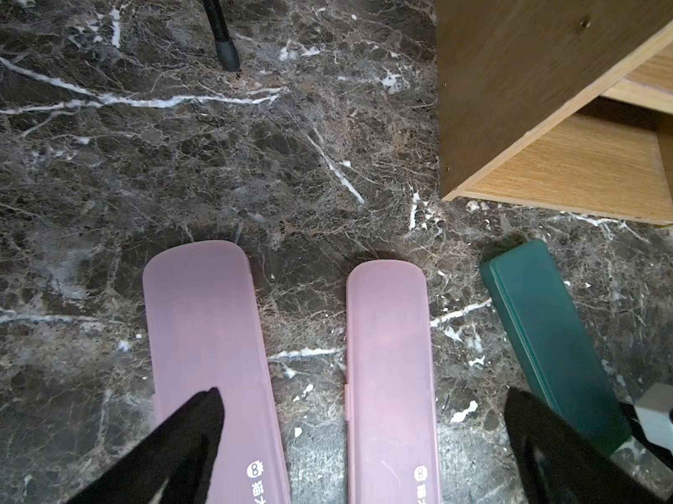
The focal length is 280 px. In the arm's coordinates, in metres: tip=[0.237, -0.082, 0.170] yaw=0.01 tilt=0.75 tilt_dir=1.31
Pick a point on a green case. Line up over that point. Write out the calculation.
Green case: pixel (568, 379)
Going straight down, the gripper lands at: (323, 354)
Error right in the image ≈ 0.221 m
Error up in the image ≈ -0.022 m
Image right, in the arm's axes = (cos(yaw), sin(yaw)) = (cos(0.01), sin(0.01)) = (1.000, 0.010)
Image up, in the arm's axes = (-sin(yaw), cos(yaw)) = (-0.010, 1.000)
Move = error right × image right + error up × image up = 0.221 × (1.000, 0.010) + (-0.022) × (-0.010, 1.000) = (0.221, -0.020) m
Target = tip + move = (0.237, -0.082) + (0.221, -0.020) = (0.458, -0.102) m
Distance to move = √(0.221² + (-0.020)²) = 0.222 m
Already lined up (within 0.02 m)? 0.222 ≥ 0.02, so no
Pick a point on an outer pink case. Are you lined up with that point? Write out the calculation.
Outer pink case: pixel (391, 380)
Going straight down, the gripper lands at: (323, 354)
Error right in the image ≈ 0.055 m
Error up in the image ≈ -0.020 m
Image right, in the arm's axes = (cos(yaw), sin(yaw)) = (cos(0.01), sin(0.01)) = (1.000, 0.010)
Image up, in the arm's axes = (-sin(yaw), cos(yaw)) = (-0.010, 1.000)
Move = error right × image right + error up × image up = 0.055 × (1.000, 0.010) + (-0.020) × (-0.010, 1.000) = (0.055, -0.019) m
Target = tip + move = (0.237, -0.082) + (0.055, -0.019) = (0.292, -0.101) m
Distance to move = √(0.055² + (-0.019)²) = 0.058 m
Lined up (within 0.02 m)? 0.058 ≥ 0.02, so no
